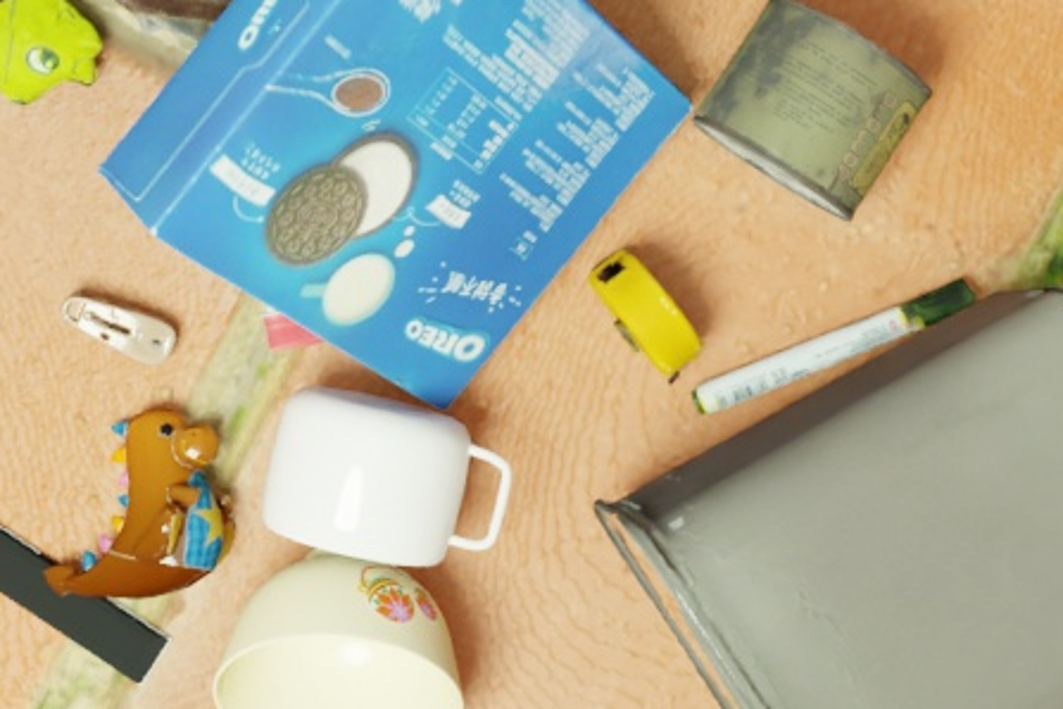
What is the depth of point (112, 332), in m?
1.076
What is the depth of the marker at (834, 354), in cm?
107.2
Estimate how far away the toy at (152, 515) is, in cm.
108.0
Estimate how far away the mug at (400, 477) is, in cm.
104.4
